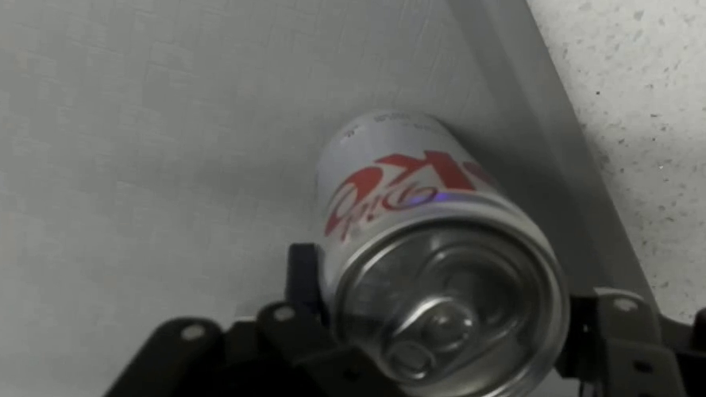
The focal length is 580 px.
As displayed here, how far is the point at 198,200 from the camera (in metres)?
0.228

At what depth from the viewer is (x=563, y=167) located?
0.215 m

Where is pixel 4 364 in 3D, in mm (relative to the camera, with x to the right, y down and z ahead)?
(-159, 76, 252)

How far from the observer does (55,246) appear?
0.233 m

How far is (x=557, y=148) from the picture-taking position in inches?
8.35

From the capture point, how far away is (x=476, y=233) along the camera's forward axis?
13.3cm

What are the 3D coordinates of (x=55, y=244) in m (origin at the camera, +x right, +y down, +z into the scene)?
(-0.124, 0.019, 0.232)

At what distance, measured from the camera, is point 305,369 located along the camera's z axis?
0.095 metres

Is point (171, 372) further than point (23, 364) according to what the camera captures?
No

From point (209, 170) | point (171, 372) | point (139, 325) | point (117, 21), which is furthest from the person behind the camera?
point (139, 325)

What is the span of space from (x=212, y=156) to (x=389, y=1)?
0.087 metres

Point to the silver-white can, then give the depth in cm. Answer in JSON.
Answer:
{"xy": [402, 179], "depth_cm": 15.0}

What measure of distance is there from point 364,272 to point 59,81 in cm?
14.7

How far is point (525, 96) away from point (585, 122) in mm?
36

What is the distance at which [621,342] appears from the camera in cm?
10.4

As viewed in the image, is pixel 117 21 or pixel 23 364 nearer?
pixel 117 21

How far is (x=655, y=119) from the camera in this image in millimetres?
228

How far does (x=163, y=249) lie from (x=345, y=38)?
11.2cm
